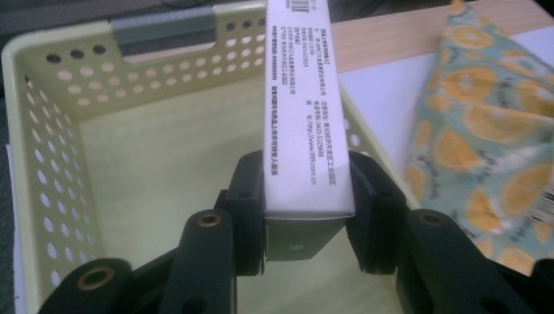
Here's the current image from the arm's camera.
Query: For this image, is the spot at x=485, y=169 less than 9.7 centimetres away from the camera? Yes or no?
Result: No.
Query: i need the depth for the spot at x=356, y=35
(in centimetres) No need to be exact. Spell it out.
Result: Forty centimetres.
Query: Quick one: depth of the box at pixel x=303, y=111 in centimetres? No need to be exact. Spell it out.
Result: Nine centimetres.
Query: Distance from camera to the spot at x=474, y=162: does it exceed 37 centimetres? Yes or no?
Result: No.
